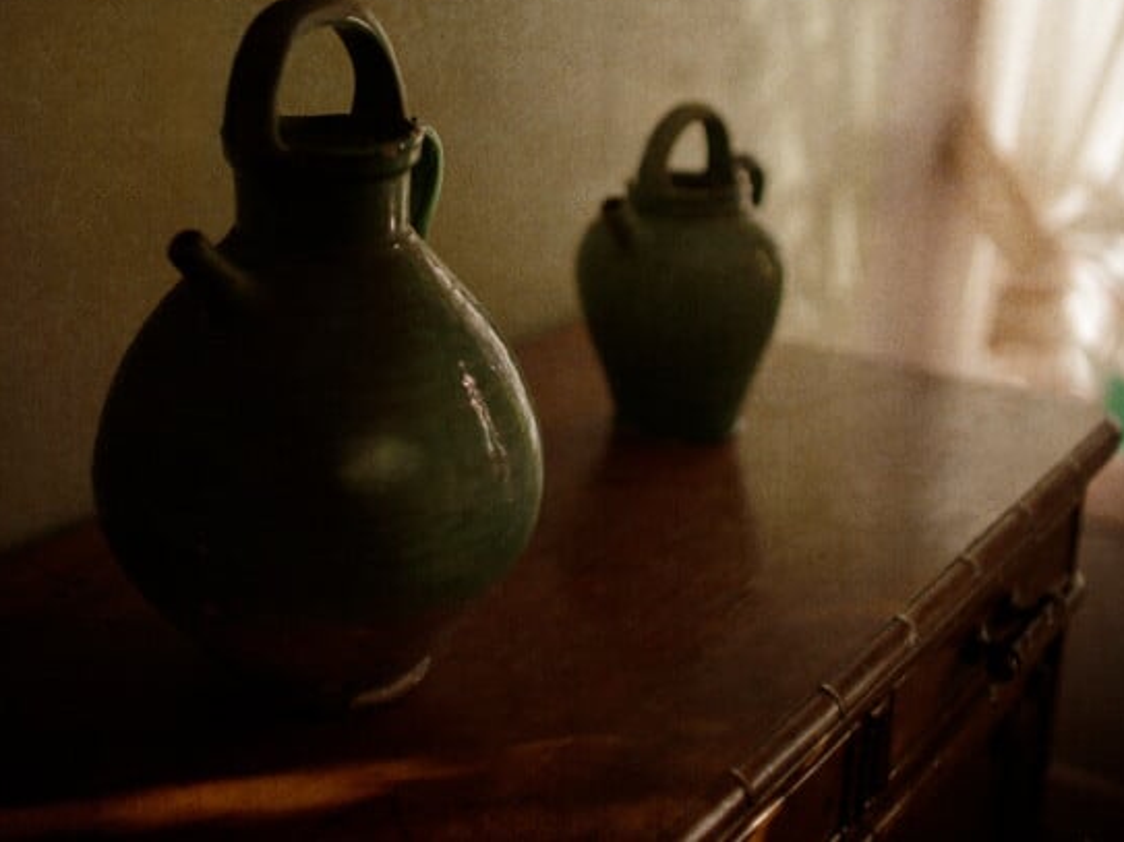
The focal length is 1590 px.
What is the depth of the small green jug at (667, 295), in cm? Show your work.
Edges: (688, 103), (688, 444)
Real size ≈ 28.1 cm
Apparent size = 444 − 103 = 341 px
Distance = focal length × real size ÷ apparent size = 1590 × 28.1 ÷ 341 = 131.0 cm
